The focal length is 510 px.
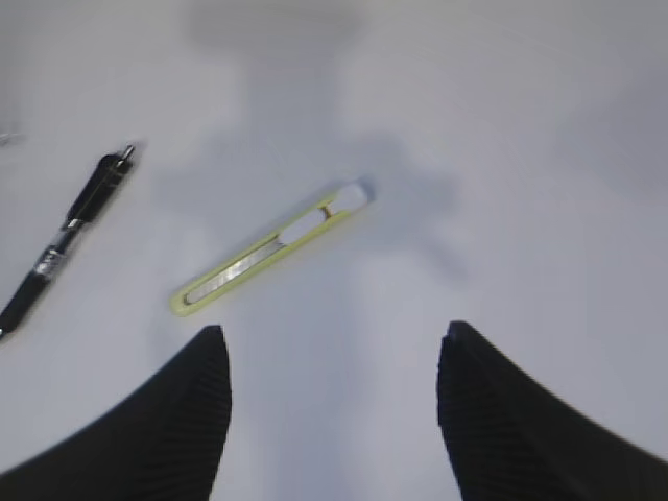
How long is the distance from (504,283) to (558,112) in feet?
0.310

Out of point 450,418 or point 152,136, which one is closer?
point 450,418

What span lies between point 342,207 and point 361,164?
0.093ft

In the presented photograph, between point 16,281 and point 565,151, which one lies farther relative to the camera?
point 16,281

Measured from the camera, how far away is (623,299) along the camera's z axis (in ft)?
0.866

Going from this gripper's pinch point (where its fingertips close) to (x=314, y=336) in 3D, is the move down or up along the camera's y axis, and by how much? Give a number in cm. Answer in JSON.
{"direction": "down", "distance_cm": 3.3}

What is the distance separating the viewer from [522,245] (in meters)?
0.271

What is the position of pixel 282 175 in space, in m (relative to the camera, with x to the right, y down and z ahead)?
(-0.030, -0.031, 0.286)

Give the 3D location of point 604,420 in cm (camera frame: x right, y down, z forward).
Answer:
(13.7, 9.7, 26.3)

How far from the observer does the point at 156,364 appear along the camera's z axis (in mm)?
292

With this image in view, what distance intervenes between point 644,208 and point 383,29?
166 millimetres

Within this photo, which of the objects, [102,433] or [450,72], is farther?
[450,72]

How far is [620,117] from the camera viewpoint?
26.8cm

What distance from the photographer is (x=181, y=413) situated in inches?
3.37

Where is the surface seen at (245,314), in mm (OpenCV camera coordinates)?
(-51, 47, 287)

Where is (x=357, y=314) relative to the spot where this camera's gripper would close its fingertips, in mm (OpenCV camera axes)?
(13, 21, 159)

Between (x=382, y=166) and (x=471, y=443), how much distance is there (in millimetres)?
197

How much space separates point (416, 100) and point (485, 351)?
203 mm

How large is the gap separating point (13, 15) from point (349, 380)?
0.291 metres

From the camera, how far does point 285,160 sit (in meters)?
0.286

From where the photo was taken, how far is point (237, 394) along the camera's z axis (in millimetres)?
286

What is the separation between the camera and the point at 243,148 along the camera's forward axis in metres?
0.289

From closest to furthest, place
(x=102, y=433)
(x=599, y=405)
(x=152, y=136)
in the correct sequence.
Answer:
(x=102, y=433)
(x=599, y=405)
(x=152, y=136)

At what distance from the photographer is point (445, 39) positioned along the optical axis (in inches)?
11.01

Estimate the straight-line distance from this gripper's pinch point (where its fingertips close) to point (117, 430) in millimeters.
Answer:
55

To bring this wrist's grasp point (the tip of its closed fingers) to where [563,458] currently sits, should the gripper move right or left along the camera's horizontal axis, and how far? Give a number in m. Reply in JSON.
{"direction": "right", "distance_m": 0.031}

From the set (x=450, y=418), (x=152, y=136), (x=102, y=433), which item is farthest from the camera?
(x=152, y=136)
